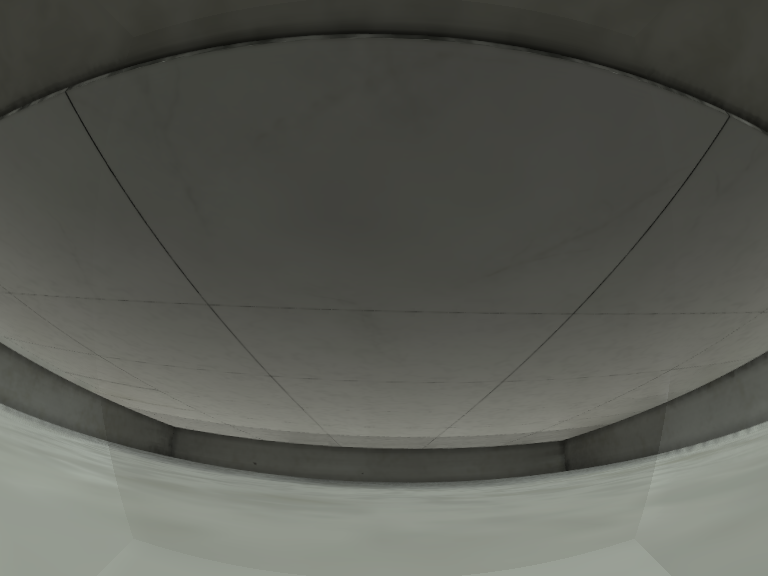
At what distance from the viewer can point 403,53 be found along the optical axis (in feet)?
0.534

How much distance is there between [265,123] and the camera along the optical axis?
20.1 centimetres

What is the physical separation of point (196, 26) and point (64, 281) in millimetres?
430

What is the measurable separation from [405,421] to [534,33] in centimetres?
107.3

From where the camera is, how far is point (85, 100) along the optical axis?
0.543 ft

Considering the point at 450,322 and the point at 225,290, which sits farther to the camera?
the point at 450,322

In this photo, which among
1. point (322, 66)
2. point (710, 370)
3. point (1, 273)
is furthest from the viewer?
point (710, 370)

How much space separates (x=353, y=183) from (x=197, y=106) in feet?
0.383

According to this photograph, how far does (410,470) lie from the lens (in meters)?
1.846

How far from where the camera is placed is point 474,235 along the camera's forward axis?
29.4cm

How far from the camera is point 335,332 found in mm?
475

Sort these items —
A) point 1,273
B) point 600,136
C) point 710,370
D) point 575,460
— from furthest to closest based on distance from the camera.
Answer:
point 575,460, point 710,370, point 1,273, point 600,136

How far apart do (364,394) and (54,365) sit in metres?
1.063

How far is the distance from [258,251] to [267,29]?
0.662ft

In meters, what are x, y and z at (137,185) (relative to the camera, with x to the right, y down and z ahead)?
(-0.194, -0.081, 0.240)

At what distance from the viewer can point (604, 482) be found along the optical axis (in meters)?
0.120

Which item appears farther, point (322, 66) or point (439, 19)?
point (322, 66)

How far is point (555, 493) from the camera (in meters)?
0.107

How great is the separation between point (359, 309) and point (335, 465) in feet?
5.698

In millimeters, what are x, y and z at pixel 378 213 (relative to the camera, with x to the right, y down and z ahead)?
(-4, -56, 274)

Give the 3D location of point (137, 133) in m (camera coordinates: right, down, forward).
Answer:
(-0.167, -0.104, 0.197)

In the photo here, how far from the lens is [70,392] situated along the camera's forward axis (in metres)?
1.082

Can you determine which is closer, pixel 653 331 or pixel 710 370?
pixel 653 331
